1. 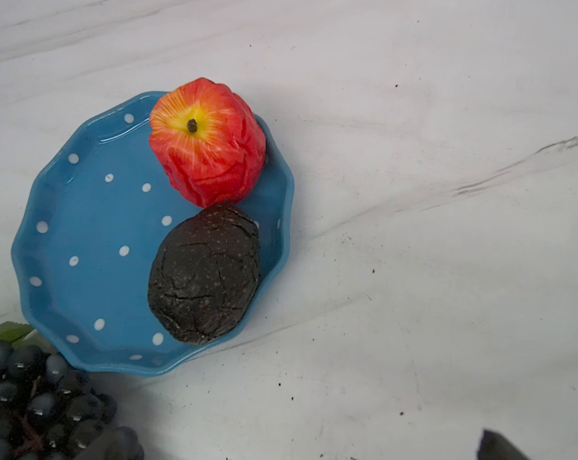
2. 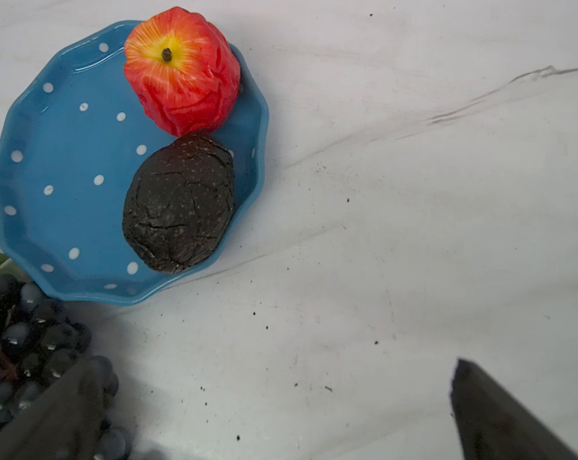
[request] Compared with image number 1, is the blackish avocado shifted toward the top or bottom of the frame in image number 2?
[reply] Top.
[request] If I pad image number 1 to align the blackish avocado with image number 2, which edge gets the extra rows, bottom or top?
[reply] Bottom.
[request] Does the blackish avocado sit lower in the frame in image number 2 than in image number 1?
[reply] No.
